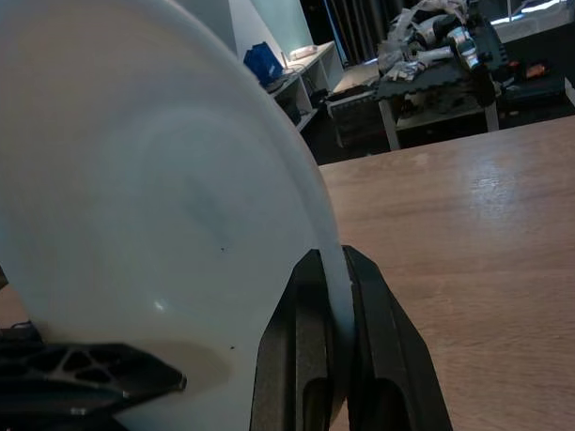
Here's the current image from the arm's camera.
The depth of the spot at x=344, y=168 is 18.9 inches.
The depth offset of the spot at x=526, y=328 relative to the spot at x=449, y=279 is -2.1 inches.
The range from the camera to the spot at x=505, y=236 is 11.1 inches.
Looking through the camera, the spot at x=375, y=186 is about 16.4 inches away.
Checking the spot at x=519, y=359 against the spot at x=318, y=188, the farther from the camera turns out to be the spot at x=519, y=359.
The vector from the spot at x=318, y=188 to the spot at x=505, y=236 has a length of 10.2 inches.
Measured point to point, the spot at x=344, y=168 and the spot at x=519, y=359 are 12.3 inches apart.
